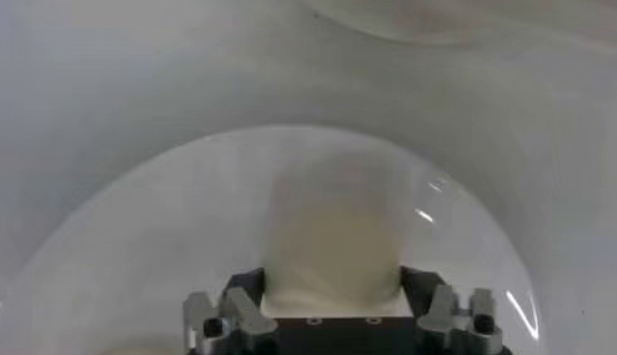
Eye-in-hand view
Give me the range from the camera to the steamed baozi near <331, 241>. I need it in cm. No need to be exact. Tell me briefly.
24cm from the camera.
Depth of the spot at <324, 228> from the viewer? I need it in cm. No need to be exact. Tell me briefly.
It's about 25cm away.
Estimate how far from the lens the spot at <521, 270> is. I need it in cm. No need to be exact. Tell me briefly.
It's roughly 25cm from the lens.
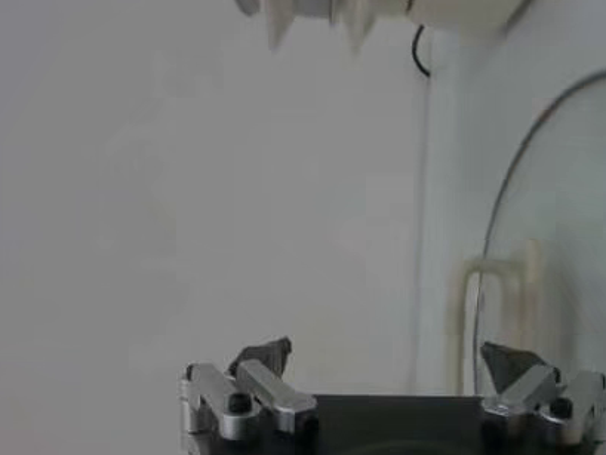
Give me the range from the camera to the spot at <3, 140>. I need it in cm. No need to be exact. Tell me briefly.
68cm from the camera.
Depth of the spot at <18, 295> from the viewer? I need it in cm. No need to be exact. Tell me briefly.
It's about 64cm away.
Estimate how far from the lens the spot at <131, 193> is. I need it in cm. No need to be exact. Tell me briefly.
It's roughly 67cm from the lens.
